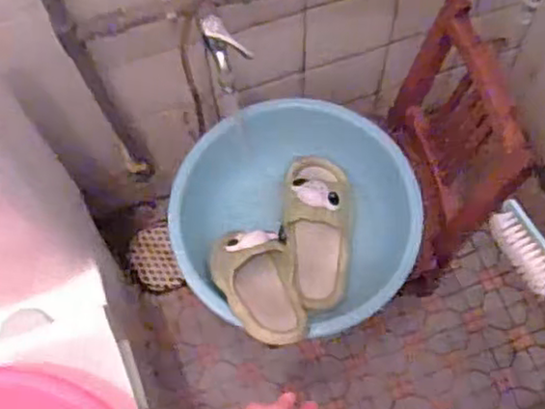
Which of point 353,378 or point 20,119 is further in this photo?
point 353,378

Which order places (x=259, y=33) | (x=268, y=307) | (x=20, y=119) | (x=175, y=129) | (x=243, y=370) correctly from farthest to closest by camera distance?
(x=243, y=370)
(x=175, y=129)
(x=259, y=33)
(x=268, y=307)
(x=20, y=119)

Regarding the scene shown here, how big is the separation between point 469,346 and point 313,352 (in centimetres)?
28.9

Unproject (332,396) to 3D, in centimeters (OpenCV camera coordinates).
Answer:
(10.8, 34.7, 122.3)

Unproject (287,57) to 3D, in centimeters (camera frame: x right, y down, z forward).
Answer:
(2.4, -22.8, 106.9)

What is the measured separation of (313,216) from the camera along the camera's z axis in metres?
0.95

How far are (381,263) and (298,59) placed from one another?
1.163 feet

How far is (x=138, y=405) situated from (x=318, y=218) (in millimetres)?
341

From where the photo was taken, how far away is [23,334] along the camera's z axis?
901 millimetres

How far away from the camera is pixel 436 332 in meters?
1.27

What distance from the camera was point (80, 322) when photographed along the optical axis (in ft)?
2.96

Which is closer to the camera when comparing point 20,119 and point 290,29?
point 20,119

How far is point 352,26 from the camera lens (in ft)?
3.44

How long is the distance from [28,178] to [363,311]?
1.509 feet

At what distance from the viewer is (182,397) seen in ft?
3.85

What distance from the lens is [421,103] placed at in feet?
3.25

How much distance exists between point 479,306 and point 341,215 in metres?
0.44

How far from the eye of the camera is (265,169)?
0.96m

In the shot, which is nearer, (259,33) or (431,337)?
(259,33)

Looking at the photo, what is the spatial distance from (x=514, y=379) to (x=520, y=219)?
0.82 meters

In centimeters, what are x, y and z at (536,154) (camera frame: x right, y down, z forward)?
(49.1, -9.2, 125.9)

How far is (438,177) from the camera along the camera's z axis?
100.2 centimetres

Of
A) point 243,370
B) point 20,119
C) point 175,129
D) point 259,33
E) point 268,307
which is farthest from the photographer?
point 243,370
